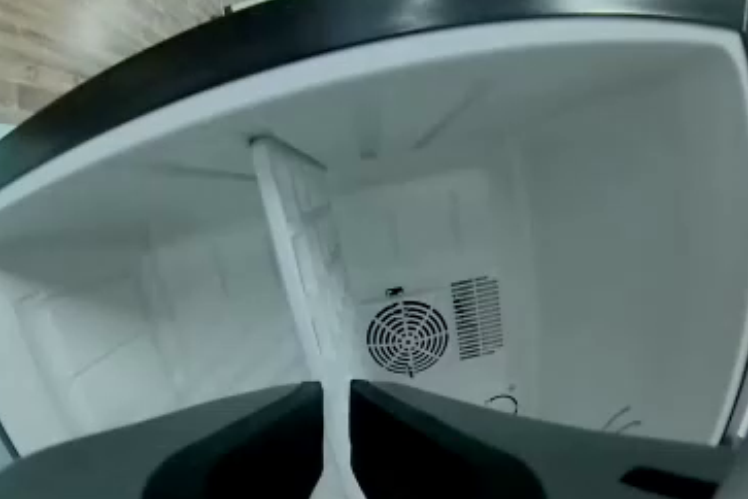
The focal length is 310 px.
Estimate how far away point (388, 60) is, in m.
0.076
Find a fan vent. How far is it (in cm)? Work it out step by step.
Pixel: (406, 335)
Endpoints: (367, 339), (448, 339)
Size in the image = 448 − 367 = 81 px
Actual size ≈ 8.2 cm
Depth = focal length × actual size / size in the image = 310 × 8.2 / 81 = 31.4 cm
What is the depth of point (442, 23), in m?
0.072
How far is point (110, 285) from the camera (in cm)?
25.2
